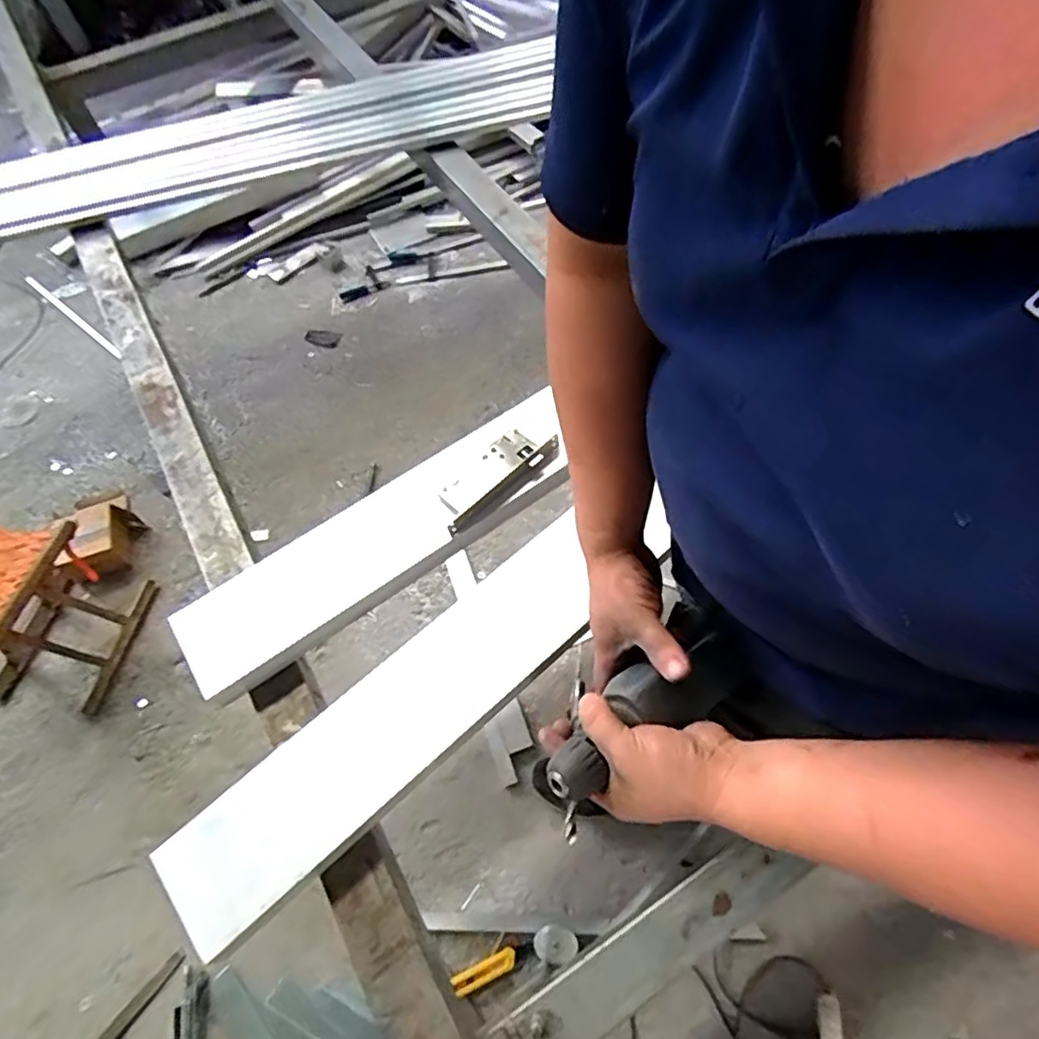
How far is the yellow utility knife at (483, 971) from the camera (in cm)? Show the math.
Edge pixels: (453, 990), (516, 955)
Real size across the line of sight ~ 12.5 cm
Apparent size = sqrt((516 - 453)**2 + (990 - 955)**2) = 72 px
Focal length ~ 630 px
Depth = focal length * real size / apparent size = 630 * 12.5 / 72 = 109.4 cm
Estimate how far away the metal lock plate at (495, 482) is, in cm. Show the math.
Edge pixels: (448, 532), (557, 435)
Real size across the line of sight ~ 23.2 cm
Apparent size = sqrt((557 - 448)**2 + (532 - 435)**2) = 146 px
Depth = focal length * real size / apparent size = 630 * 23.2 / 146 = 100.1 cm
